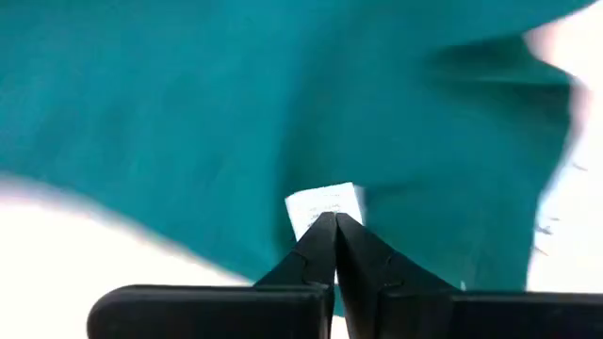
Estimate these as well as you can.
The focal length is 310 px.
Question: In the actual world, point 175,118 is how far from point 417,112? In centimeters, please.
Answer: 9.5 cm

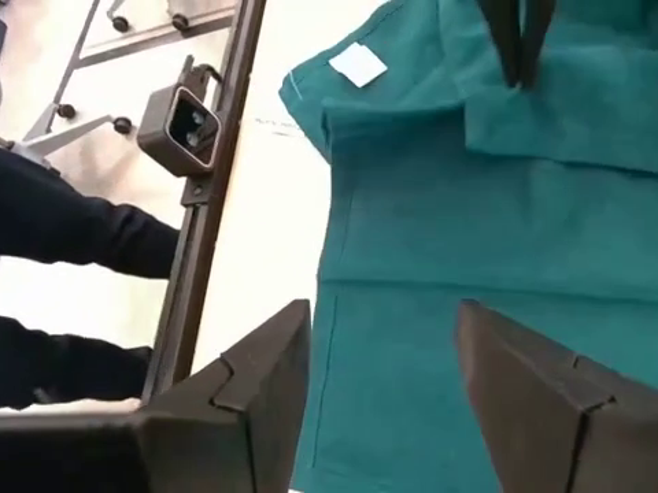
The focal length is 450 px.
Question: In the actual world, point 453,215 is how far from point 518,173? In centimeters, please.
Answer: 4.1 cm

